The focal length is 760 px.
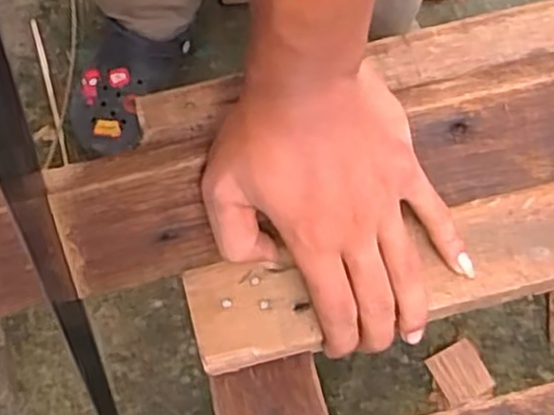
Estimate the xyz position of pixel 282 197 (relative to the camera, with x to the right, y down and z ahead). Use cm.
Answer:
(0.3, -0.5, 35.1)

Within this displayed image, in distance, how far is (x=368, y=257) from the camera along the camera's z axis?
36.4 cm

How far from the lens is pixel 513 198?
1.358 feet

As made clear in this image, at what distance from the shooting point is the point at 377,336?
15.23 inches

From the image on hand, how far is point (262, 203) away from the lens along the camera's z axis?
0.352 m

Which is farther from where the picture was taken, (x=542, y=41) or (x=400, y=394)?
(x=400, y=394)

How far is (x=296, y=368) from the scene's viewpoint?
416mm

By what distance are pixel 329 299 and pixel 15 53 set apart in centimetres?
71.1

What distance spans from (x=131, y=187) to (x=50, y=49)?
24.34 inches

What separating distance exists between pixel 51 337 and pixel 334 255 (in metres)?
0.555

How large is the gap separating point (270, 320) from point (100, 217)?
0.338 ft

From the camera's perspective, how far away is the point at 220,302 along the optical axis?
0.406 meters

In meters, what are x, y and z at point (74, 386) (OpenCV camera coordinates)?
(-0.214, 0.189, 0.817)

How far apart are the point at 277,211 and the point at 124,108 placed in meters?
0.552

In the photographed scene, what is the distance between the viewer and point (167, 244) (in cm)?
39.6

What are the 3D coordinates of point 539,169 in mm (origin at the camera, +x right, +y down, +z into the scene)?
(141, -21, 405)

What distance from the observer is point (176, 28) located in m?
0.848

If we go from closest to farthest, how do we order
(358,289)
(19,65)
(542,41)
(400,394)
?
(358,289), (542,41), (400,394), (19,65)

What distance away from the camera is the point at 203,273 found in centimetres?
40.8

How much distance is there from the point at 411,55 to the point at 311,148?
132 millimetres

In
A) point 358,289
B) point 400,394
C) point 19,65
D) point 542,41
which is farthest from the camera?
point 19,65

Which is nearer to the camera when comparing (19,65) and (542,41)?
(542,41)
